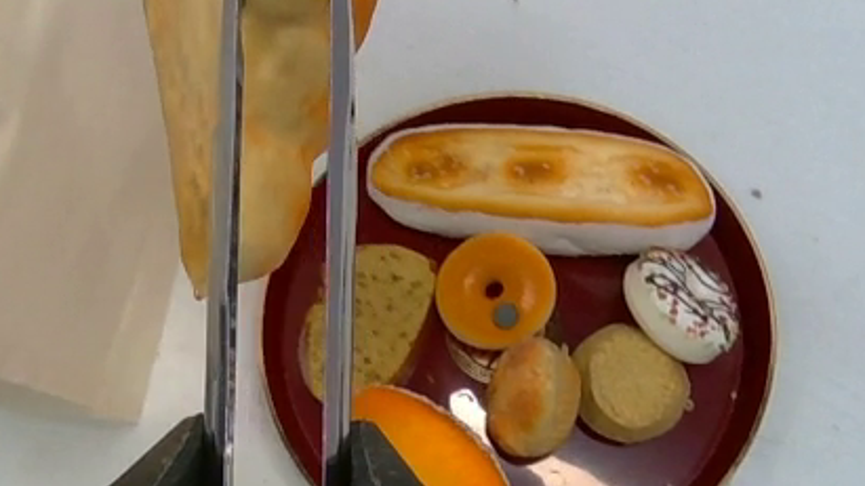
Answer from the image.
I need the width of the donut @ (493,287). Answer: Side to side, the width of the donut @ (493,287) is about 2.7 inches.
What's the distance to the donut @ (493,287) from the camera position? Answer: Seen from the camera, the donut @ (493,287) lies at a depth of 19.5 inches.
